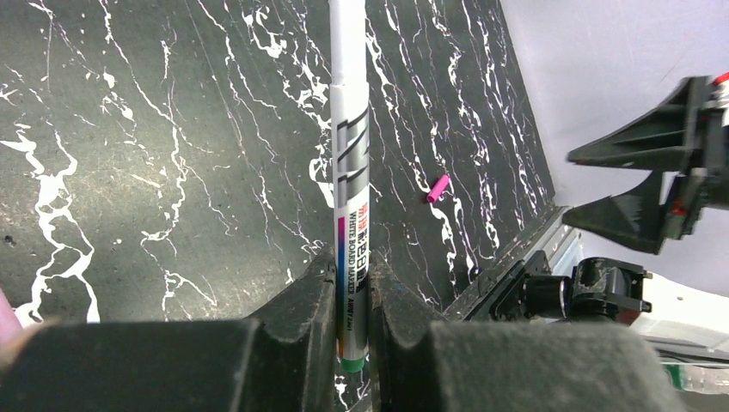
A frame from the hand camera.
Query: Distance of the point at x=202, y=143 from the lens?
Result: around 26.6 cm
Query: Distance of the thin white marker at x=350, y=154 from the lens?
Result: around 9.2 cm
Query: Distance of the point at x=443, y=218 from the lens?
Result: around 45.4 cm
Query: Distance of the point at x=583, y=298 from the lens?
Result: around 46.7 cm
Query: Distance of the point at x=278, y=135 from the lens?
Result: around 31.0 cm
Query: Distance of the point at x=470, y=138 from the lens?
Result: around 52.6 cm
